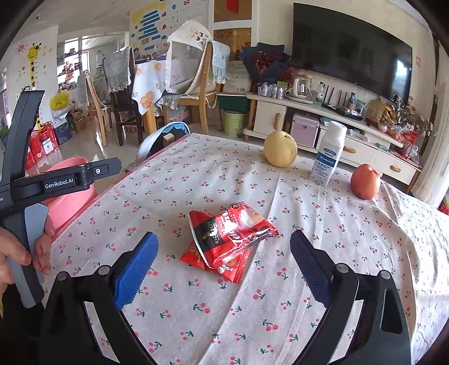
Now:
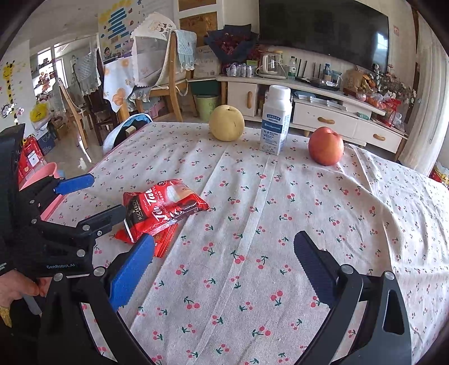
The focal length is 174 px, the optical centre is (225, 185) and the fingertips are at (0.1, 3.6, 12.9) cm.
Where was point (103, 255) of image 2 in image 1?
[159, 278]
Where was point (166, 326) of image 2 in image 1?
[244, 350]
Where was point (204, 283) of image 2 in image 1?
[281, 305]
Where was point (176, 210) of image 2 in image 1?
[252, 235]
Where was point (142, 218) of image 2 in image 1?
[219, 242]
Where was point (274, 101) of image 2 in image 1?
[333, 138]
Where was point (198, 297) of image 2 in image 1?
[277, 319]
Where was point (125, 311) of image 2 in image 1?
[195, 340]
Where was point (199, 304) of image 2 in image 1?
[277, 326]
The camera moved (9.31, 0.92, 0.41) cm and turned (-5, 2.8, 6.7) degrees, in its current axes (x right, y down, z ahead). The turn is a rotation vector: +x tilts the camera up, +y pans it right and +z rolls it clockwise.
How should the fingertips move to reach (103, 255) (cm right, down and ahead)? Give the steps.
Match in image 1: (159, 278)
Lens distortion: too large to triangulate
Depth ~ 18.0 cm
Right of the camera ~ -16.8 cm
Down from the camera ~ 9.6 cm
Offset = (right, down, depth) - fingertips = (-16.8, 9.6, 18.0) - (0.1, 3.6, 12.9) = (-16.9, 6.0, 5.1) cm
Would the fingertips close on that exact spot? no
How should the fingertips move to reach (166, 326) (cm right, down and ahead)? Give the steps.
Match in image 1: (244, 350)
Lens distortion: too large to triangulate
Depth ~ 12.5 cm
Right of the camera ~ -6.0 cm
Down from the camera ~ 14.3 cm
Offset = (right, down, depth) - fingertips = (-6.0, 14.3, 12.5) - (0.1, 3.6, 12.9) = (-6.1, 10.7, -0.4) cm
Would the fingertips close on that exact spot? no
